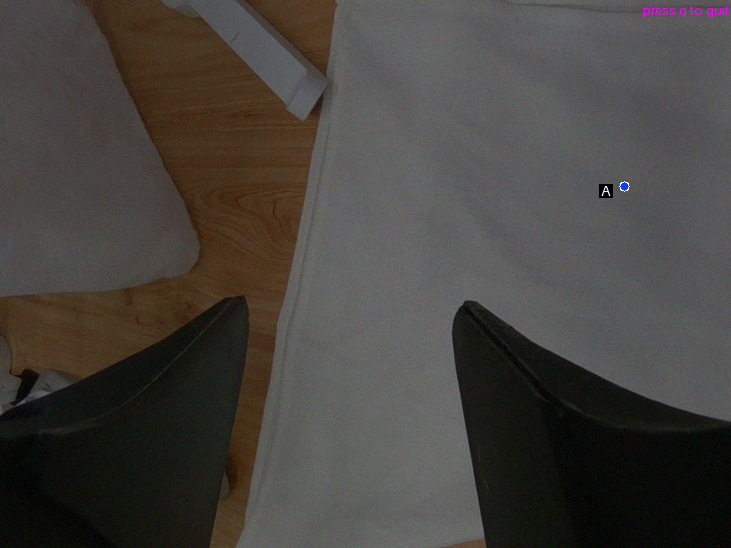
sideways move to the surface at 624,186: 141 millimetres right
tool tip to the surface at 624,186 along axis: 117 millimetres
